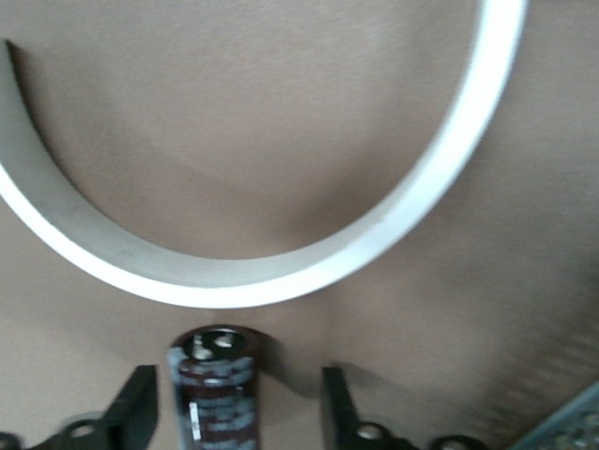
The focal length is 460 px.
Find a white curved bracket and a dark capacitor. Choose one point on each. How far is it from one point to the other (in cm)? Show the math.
White curved bracket: at (205, 280), depth ≈ 14.1 cm
Dark capacitor: at (219, 410), depth ≈ 14.5 cm
Gap across the image ≈ 4.2 cm
Depth gap = 14.5 − 14.1 = 0.4 cm
Distance = √(gap across the image² + depth gap²) = √(4.2² + 0.4²) = 4.2 cm
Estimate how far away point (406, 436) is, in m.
0.16
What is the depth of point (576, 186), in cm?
12.3
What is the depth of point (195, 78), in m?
0.14
